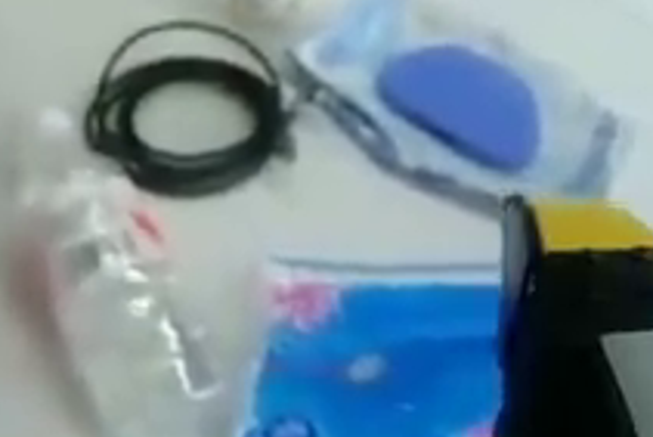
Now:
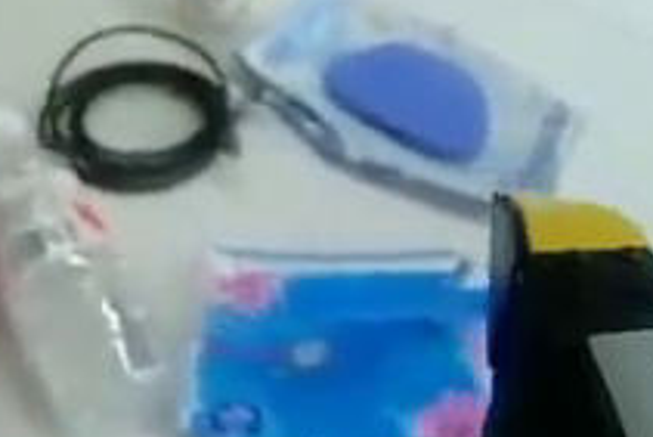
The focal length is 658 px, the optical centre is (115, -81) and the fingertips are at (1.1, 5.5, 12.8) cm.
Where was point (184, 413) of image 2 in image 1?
[238, 430]
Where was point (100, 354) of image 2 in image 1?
[154, 370]
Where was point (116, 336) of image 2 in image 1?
[175, 355]
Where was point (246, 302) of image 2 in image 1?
[302, 315]
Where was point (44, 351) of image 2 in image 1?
[94, 363]
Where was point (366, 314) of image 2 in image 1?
[423, 329]
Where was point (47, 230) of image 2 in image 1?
[103, 241]
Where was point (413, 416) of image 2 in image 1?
[462, 434]
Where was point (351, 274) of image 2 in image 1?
[406, 286]
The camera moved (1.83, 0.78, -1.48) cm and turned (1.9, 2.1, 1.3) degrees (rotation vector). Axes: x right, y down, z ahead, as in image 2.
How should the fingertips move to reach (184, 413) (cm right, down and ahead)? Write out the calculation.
Same point in image 1: (238, 430)
Lens distortion: too large to triangulate
Depth ≈ 20.5 cm
Right of the camera ≈ 2.7 cm
Down from the camera ≈ 19.5 cm
From the fingertips = (right, down, depth) − fingertips = (2.7, 19.5, 20.5) − (1.1, 5.5, 12.8) = (1.6, 14.0, 7.7) cm
Would the fingertips close on that exact spot? no
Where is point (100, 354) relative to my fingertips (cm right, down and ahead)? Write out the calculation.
Same point in image 1: (154, 370)
Lens distortion: too large to triangulate
Depth ≈ 21.2 cm
Right of the camera ≈ -0.6 cm
Down from the camera ≈ 16.7 cm
From the fingertips = (right, down, depth) − fingertips = (-0.6, 16.7, 21.2) − (1.1, 5.5, 12.8) = (-1.7, 11.2, 8.4) cm
Would the fingertips close on that exact spot? no
